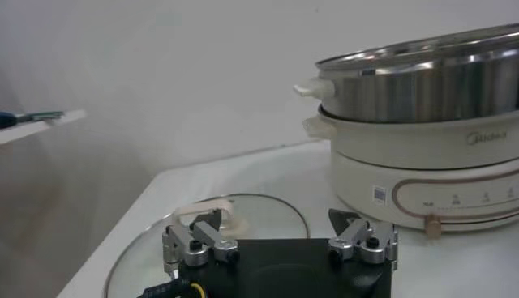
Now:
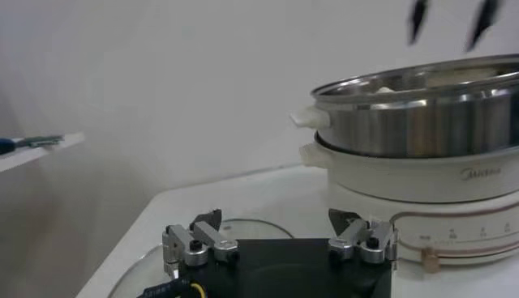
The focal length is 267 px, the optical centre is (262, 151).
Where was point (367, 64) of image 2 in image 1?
[371, 41]
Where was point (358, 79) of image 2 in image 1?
[362, 53]
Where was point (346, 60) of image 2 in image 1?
[350, 37]
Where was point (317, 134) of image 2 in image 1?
[321, 106]
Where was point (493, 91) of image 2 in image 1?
[502, 52]
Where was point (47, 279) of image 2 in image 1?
[52, 258]
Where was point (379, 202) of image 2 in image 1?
[383, 171]
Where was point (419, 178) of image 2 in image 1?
[424, 144]
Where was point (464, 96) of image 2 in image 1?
[472, 57]
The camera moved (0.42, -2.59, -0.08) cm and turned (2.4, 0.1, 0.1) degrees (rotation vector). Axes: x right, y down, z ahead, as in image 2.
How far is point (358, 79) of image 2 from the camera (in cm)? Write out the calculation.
In image 1: (362, 53)
Lens distortion: small
With the camera's turn undone = (362, 53) rotated by (-2.4, -0.1, -0.1) degrees = (360, 65)
Shift in y = 65 - 79 = -14 px
Pixels from centre = 65 - 151 = -86 px
Depth = (focal length · move down - pixels from centre · move ahead) / shift = (267 · (-2.59) - (-86) · (-0.08)) / (-14) = (-691.53 - 6.88) / (-14) = -698.41 / (-14) = 49.9 cm
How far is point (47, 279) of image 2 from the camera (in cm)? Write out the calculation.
In image 1: (52, 258)
Lens distortion: small
With the camera's turn undone = (52, 258) rotated by (-2.4, -0.1, -0.1) degrees = (48, 272)
Shift in y = 272 - 279 = -7 px, too small to triangulate
Depth by eye ≈ 84.4 cm
